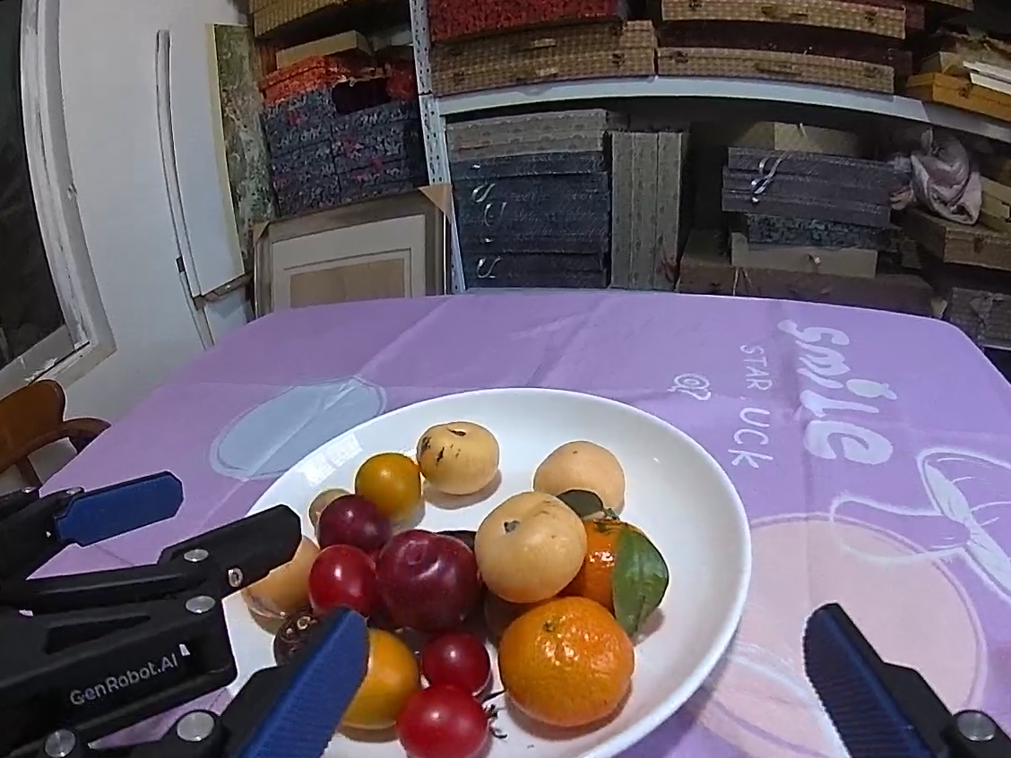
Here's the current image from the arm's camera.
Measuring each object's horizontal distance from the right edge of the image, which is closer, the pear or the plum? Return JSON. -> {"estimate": "the pear"}
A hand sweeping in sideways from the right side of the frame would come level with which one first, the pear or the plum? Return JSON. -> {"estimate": "the pear"}
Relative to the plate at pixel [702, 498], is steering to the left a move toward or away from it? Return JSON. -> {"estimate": "away from"}
